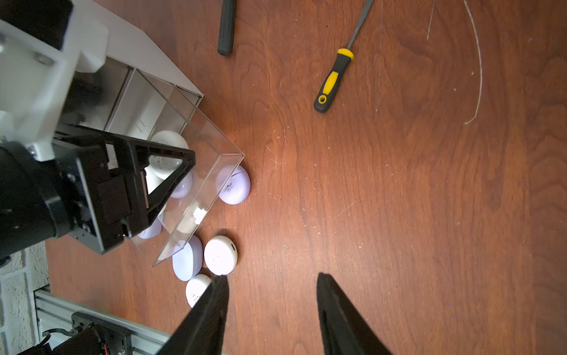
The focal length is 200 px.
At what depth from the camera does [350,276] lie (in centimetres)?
22.1

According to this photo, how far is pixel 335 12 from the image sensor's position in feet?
0.694

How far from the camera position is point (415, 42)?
0.613 feet

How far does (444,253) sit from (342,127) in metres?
0.148

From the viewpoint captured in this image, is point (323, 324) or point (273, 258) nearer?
point (323, 324)

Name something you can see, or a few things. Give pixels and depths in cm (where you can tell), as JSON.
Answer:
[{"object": "yellow-handled screwdriver", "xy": [332, 79], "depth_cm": 20.3}, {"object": "dark tool handle", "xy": [226, 28], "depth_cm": 25.3}, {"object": "white earphone case", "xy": [169, 138]}]

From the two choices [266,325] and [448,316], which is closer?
[448,316]

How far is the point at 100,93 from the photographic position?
192 mm

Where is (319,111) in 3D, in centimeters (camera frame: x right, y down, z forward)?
(4.9, -6.3, 21.5)

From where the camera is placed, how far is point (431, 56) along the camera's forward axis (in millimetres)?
183

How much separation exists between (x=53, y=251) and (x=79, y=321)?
0.551 ft

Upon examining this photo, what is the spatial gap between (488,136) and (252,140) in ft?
0.756

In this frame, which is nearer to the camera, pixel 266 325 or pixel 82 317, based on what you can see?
pixel 266 325

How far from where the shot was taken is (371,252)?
0.211 m

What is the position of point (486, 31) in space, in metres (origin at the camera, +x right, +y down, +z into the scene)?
(0.180, -0.112, 0.168)

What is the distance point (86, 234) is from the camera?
0.137 metres

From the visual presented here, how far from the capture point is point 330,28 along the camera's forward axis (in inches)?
8.44

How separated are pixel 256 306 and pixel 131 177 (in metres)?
0.222
